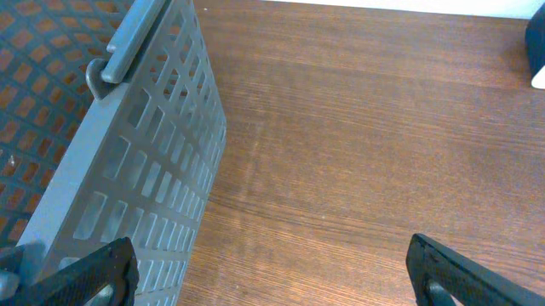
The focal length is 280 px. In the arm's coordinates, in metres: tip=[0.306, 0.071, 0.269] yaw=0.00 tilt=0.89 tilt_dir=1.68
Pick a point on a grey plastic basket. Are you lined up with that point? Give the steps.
Grey plastic basket: pixel (128, 188)
Spot straight below the gripper: (299, 272)
Gap right in the picture ≈ -0.108 m
Gap up in the picture ≈ 0.047 m
Picture right, in the arm's axes = (cos(yaw), sin(yaw)) = (cos(0.00), sin(0.00)) = (1.000, 0.000)
Picture up, in the arm's axes = (-sin(yaw), cos(yaw)) = (0.000, 1.000)
Move = gap right × picture right + gap up × picture up = -0.108 × (1.000, 0.000) + 0.047 × (0.000, 1.000) = (-0.108, 0.047) m
New position = tip + move = (0.306, 0.071) + (-0.108, 0.047) = (0.198, 0.118) m
Distance to move = √((-0.108)² + 0.047²) = 0.118 m
Lined up (within 0.02 m)? 0.118 ≥ 0.02, so no
